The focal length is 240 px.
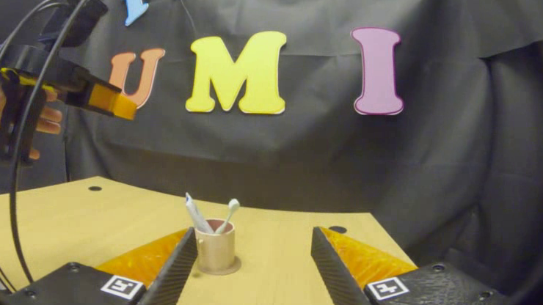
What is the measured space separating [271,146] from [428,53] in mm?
636

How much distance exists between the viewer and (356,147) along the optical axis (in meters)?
0.677

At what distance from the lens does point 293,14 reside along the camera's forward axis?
0.680 meters

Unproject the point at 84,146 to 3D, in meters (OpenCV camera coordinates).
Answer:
(-0.955, -0.003, 0.928)

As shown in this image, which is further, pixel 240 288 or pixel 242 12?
pixel 242 12

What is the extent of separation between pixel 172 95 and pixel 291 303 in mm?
824

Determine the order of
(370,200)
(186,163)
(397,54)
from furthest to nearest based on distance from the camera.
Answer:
(186,163) > (370,200) > (397,54)

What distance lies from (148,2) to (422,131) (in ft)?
4.443

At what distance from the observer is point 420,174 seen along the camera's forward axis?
2.102ft

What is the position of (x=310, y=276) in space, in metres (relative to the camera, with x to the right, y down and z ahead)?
(0.080, 0.286, 0.410)

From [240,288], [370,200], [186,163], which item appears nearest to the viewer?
[240,288]

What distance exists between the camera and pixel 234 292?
13.78 inches

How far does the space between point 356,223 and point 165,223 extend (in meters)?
0.555

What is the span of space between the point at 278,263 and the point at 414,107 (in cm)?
61.6

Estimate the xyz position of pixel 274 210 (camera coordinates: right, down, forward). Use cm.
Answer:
(1.0, 22.3, 76.9)

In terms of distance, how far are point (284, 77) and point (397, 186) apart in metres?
0.536

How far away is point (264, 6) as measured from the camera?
27.84 inches

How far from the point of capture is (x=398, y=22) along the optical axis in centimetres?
58.2

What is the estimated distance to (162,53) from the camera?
812 millimetres

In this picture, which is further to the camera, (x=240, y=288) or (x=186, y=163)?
(x=186, y=163)

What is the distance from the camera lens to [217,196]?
803 millimetres

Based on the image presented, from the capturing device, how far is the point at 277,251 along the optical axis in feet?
1.681

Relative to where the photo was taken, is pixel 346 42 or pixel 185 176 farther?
pixel 185 176
